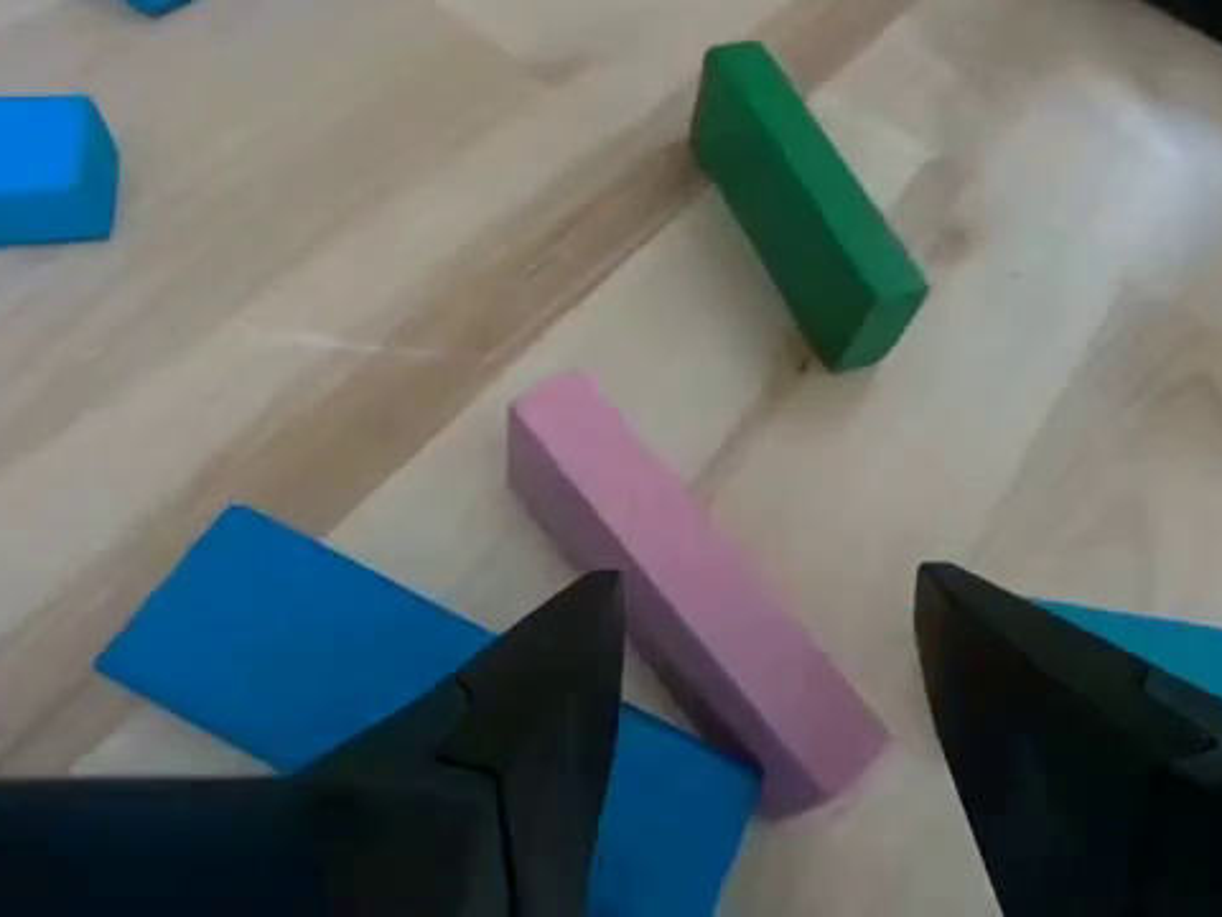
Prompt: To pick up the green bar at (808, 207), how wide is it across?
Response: 2.7 cm

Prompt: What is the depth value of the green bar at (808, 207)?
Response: 16.4 cm

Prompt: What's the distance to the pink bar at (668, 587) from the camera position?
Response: 11.7 cm

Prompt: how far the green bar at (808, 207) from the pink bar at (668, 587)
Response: 8.7 cm

